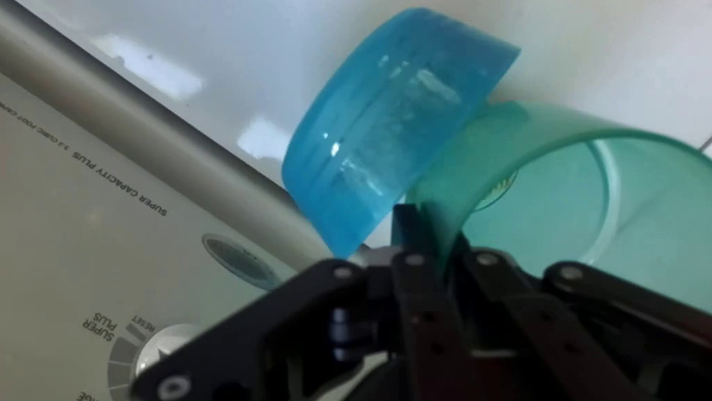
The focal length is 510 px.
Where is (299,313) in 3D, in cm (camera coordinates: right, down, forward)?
(-1.2, 2.3, 10.5)

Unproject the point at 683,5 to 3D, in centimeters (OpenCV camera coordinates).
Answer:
(16.9, -10.1, 27.1)

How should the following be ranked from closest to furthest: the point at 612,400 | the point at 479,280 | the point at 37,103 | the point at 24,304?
1. the point at 612,400
2. the point at 479,280
3. the point at 24,304
4. the point at 37,103

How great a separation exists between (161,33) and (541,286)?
9.05 inches

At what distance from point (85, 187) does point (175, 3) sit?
0.105 metres

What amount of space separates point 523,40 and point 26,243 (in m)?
0.258

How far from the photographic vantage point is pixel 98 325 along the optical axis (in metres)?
0.210

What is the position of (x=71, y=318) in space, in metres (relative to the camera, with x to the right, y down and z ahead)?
(-0.118, 0.049, 0.205)

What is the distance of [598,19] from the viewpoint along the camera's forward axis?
27.1cm

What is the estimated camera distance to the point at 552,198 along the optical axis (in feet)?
0.726

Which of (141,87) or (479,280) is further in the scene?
(141,87)

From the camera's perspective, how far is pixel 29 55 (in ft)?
0.858

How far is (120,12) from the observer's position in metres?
0.259

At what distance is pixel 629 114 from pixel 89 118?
29.9 centimetres

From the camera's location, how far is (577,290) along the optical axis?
11.8cm

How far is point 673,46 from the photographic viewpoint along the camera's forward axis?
278 millimetres

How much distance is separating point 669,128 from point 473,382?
0.275 m

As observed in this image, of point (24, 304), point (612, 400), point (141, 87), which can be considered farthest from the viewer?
point (141, 87)

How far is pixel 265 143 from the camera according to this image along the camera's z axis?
0.943 feet

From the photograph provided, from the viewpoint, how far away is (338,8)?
0.263 m

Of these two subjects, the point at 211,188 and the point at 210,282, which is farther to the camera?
the point at 211,188

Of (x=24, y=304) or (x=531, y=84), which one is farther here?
(x=531, y=84)

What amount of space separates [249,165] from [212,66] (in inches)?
2.33
